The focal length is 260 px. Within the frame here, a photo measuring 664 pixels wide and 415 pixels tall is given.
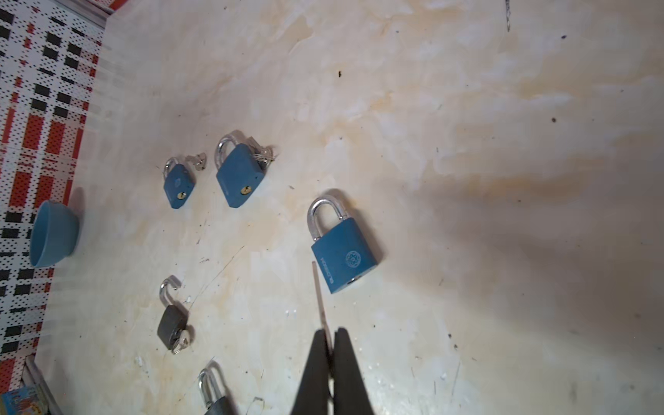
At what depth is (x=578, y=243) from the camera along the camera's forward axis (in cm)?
12.4

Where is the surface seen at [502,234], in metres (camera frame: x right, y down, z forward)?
(0.090, 0.013, 0.140)

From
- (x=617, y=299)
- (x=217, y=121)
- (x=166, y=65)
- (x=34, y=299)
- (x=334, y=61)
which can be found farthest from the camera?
(x=34, y=299)

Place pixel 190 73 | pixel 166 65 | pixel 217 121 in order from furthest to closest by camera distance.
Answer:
pixel 166 65, pixel 190 73, pixel 217 121

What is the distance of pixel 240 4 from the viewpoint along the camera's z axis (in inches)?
11.61

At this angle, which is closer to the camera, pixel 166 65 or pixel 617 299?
pixel 617 299

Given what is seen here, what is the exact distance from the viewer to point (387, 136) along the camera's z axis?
180 millimetres

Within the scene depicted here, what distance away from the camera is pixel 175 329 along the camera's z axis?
0.264 m

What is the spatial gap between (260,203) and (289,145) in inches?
2.22

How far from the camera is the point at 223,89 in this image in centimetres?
29.0

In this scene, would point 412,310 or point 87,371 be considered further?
point 87,371

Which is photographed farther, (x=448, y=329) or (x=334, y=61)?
(x=334, y=61)

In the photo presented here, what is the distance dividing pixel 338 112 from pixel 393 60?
2.03 inches

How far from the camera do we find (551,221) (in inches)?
5.12

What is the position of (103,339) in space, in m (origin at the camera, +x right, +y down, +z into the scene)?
(-0.329, 0.178, 0.369)

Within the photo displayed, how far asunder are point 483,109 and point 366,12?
121 millimetres

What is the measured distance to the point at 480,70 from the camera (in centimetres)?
15.4

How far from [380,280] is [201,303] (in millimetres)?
196

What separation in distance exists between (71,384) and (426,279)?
580 mm

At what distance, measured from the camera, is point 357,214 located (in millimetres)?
184

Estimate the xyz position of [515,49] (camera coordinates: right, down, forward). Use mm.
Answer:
(103, -84, 146)

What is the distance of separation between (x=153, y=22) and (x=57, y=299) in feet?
1.716

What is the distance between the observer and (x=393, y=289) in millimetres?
165
